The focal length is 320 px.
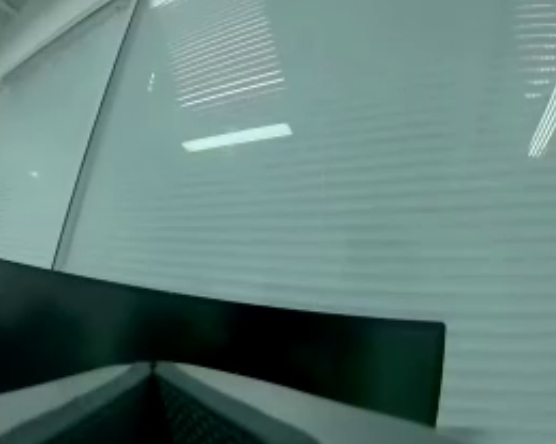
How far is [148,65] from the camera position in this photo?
80.1 centimetres

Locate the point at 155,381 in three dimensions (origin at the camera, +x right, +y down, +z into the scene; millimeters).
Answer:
(-37, 54, 96)

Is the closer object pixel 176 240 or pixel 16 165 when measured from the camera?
pixel 176 240

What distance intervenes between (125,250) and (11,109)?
1.252 metres

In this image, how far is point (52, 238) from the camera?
695 millimetres

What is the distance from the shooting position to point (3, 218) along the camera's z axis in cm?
83.4

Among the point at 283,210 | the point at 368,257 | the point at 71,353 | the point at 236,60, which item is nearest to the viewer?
the point at 71,353

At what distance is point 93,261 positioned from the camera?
2.059ft

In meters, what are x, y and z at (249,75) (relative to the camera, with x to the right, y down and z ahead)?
(-0.047, -0.306, 0.651)

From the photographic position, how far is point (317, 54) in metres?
0.608

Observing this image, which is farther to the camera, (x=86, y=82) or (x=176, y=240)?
(x=86, y=82)

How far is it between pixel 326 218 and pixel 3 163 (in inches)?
50.91

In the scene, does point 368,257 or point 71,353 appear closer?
point 71,353

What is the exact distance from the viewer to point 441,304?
41.8 cm

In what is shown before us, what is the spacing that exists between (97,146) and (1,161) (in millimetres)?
704

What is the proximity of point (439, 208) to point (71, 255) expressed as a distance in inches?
28.90

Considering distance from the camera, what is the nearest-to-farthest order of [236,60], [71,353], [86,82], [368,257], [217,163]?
[71,353] → [368,257] → [217,163] → [236,60] → [86,82]

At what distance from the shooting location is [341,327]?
31.3 cm

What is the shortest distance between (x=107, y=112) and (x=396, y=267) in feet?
2.651

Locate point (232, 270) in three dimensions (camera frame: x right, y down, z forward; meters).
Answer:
(-0.071, 0.078, 0.521)

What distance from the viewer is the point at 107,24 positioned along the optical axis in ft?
3.316

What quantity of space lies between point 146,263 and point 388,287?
1.350 feet

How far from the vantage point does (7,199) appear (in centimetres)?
86.9
